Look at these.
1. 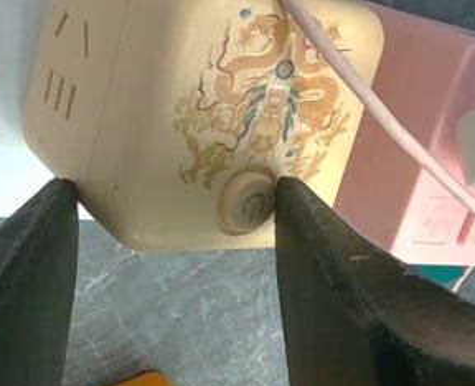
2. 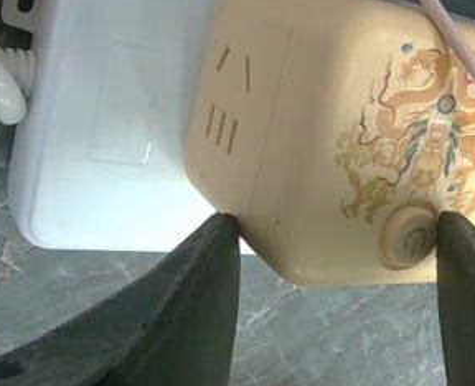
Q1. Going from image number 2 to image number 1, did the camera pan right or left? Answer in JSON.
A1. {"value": "right"}

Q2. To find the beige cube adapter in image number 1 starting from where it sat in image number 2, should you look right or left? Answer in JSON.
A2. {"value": "left"}

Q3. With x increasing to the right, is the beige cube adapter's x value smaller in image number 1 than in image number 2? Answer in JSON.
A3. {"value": "yes"}

